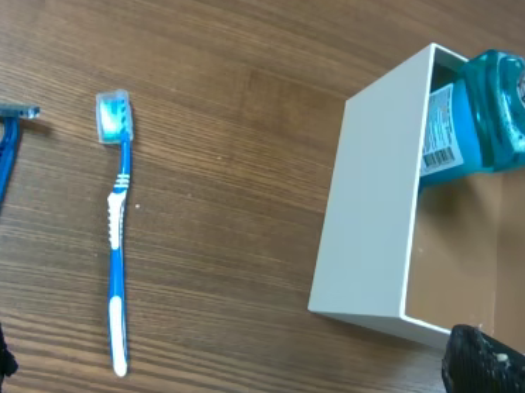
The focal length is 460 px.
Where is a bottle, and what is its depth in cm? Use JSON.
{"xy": [490, 107], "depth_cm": 27.5}
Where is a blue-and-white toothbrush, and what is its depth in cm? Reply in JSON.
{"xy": [115, 109], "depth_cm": 31.3}
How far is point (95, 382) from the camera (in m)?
0.28
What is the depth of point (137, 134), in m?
0.33
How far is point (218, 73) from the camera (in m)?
0.36
